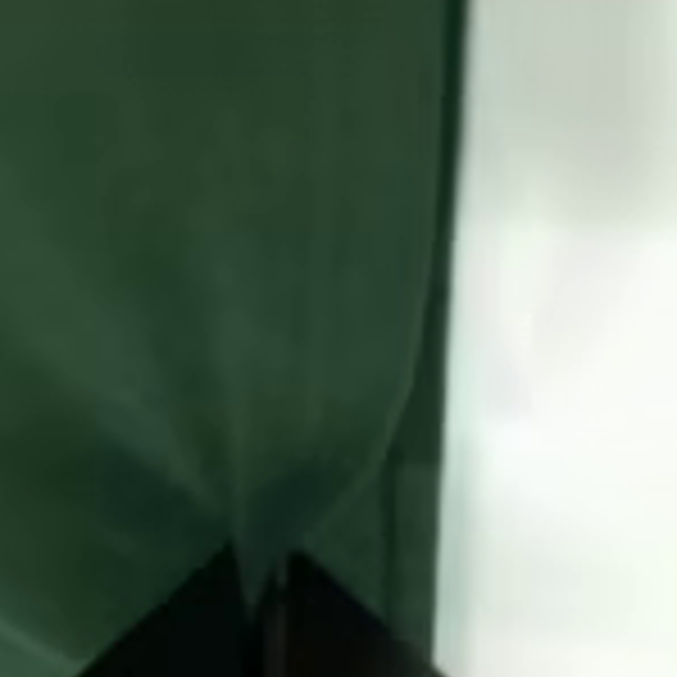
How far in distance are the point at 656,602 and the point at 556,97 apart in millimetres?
98

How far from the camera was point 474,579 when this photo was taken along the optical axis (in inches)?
8.57

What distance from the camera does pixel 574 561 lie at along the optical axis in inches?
8.08

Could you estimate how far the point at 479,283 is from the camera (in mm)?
188

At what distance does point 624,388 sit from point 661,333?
0.039 feet

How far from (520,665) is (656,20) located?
0.132 meters

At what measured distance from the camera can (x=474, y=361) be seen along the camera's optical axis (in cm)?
19.5

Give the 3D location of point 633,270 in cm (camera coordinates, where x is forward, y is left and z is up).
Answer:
(17.6, -4.8, 1.1)

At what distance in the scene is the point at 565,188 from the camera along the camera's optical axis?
0.174 metres

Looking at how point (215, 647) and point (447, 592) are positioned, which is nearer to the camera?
point (215, 647)

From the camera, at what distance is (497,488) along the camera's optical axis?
205mm

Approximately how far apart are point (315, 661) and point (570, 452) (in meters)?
0.073

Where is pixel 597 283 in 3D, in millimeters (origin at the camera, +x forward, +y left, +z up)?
(179, -43, 9)

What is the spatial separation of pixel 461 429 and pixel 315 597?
2.07 inches

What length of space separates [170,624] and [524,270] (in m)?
0.085

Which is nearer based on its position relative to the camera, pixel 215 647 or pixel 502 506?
pixel 215 647

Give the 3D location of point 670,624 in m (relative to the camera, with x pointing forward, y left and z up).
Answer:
(0.203, -0.063, -0.055)

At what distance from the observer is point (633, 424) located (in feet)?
0.615

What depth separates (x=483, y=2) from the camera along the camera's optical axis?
168mm

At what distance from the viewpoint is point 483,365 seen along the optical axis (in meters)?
0.195
